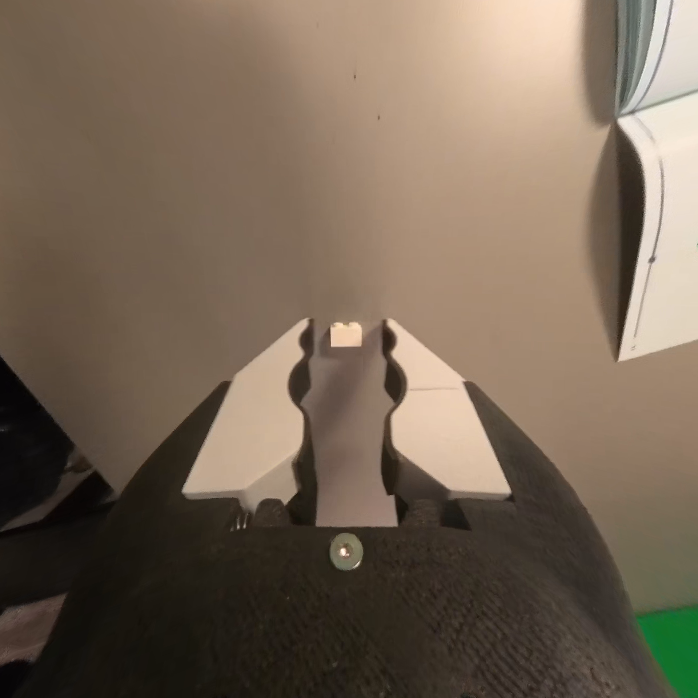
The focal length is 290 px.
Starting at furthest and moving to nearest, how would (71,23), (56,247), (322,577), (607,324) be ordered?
(607,324) > (56,247) > (71,23) > (322,577)

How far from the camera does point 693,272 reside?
143 millimetres

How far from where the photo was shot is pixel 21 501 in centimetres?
25.7

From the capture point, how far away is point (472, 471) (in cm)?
6.7

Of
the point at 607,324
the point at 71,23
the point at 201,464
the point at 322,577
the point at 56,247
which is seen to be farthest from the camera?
the point at 607,324

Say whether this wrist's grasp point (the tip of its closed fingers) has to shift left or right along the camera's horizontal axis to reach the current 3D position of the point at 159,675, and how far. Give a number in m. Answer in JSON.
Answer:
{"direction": "left", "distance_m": 0.024}

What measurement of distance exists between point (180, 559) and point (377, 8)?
188mm

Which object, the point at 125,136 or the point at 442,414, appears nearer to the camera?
the point at 442,414

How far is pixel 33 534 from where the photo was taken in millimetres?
304

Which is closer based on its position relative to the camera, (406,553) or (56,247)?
(406,553)

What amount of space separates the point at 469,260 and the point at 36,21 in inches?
7.99

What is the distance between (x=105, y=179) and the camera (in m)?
0.13

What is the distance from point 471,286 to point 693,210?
96 mm

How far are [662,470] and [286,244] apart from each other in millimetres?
279

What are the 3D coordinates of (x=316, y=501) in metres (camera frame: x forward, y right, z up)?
(0.194, -0.022, -0.101)

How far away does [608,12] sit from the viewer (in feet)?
0.39

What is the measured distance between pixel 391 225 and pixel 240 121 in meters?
0.08

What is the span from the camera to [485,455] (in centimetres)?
7.1

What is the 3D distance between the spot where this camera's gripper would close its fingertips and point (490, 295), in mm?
77

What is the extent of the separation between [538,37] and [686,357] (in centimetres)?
18.5

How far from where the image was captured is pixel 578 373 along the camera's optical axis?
0.17 meters

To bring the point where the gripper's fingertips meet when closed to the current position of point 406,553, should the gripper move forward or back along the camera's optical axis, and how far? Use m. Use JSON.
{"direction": "back", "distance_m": 0.103}

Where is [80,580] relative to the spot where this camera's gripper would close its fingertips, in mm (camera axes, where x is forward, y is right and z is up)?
(-102, -46, -54)

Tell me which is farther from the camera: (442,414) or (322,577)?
(442,414)

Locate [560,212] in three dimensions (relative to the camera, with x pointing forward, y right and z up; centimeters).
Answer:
(14.3, 10.3, 6.7)

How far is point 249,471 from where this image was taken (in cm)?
6.8

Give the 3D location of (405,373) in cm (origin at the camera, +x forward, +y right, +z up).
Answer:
(9.9, 1.9, -0.8)
